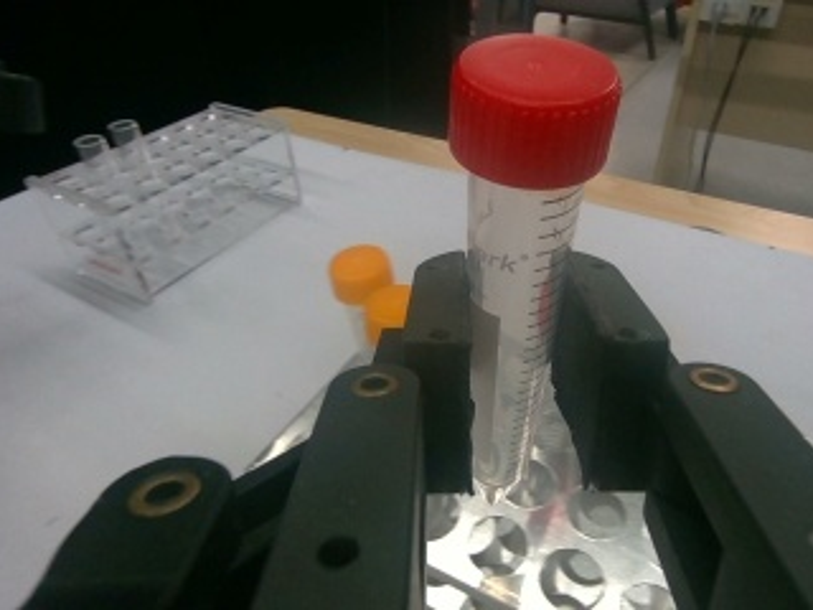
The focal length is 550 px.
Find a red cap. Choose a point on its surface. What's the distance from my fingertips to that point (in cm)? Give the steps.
Where the fingertips would meet: at (515, 347), depth ≈ 11.2 cm
Red cap: at (534, 85), depth ≈ 6.4 cm
Ahead = object depth − fingertip depth = 6.4 − 11.2 = -4.8 cm
Right of the fingertips ≈ -0.2 cm
Down from the fingertips ≈ -3.4 cm
Distance = √(ahead² + right² + down²) = √((-4.8)² + (-0.2)² + (-3.4)²) = 5.9 cm
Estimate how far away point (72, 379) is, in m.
0.314
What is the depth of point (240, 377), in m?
0.316
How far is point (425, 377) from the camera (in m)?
0.078
